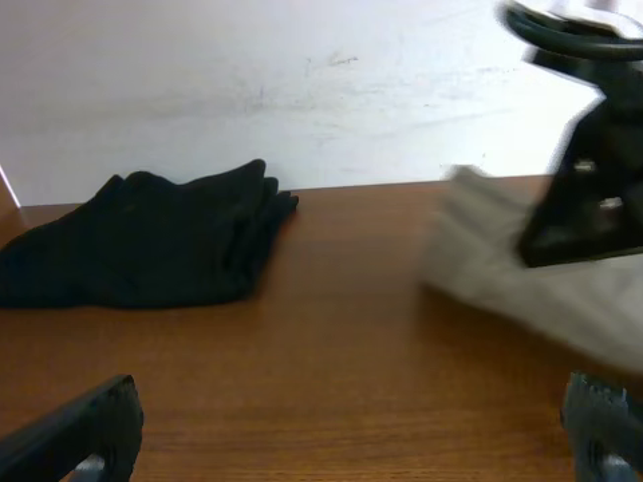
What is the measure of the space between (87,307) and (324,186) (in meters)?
0.34

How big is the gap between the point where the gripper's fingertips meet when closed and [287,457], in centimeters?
20.6

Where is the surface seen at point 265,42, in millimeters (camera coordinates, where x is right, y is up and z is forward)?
(-68, 248, 547)

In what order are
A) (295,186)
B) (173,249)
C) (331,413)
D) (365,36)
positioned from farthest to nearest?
1. (295,186)
2. (365,36)
3. (173,249)
4. (331,413)

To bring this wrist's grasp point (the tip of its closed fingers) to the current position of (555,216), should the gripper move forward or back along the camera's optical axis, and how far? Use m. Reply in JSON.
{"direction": "forward", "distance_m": 0.113}

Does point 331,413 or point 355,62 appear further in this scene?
point 355,62

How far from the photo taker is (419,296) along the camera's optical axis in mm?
393

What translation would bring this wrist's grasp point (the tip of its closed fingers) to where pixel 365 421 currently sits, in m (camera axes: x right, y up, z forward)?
(0.023, -0.086, 0.192)

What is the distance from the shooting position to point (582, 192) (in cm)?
19.3

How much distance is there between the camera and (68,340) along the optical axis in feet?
1.33

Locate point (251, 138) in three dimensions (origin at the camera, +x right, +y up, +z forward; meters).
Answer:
(-0.096, 0.142, 0.614)

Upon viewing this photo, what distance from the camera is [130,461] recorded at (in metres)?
0.10

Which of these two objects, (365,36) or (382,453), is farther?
(365,36)

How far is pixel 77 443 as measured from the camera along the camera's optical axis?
7.7 centimetres

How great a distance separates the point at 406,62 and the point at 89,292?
44.3 cm

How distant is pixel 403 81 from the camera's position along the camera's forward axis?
55.0 centimetres

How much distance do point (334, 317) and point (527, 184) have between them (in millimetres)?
356

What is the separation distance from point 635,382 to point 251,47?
531 millimetres

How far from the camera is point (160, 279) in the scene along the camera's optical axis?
1.428ft

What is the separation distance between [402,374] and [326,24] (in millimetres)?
422

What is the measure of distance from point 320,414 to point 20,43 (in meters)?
0.61

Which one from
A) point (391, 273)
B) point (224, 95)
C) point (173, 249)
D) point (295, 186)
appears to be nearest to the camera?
point (391, 273)

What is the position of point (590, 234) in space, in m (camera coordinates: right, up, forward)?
(0.126, 0.003, 0.194)

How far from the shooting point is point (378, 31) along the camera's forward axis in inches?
20.65

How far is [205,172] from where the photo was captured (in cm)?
64.7

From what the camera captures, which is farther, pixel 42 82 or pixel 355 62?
pixel 42 82

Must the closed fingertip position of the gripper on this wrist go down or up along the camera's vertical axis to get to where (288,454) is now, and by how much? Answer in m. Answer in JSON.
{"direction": "down", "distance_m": 0.100}
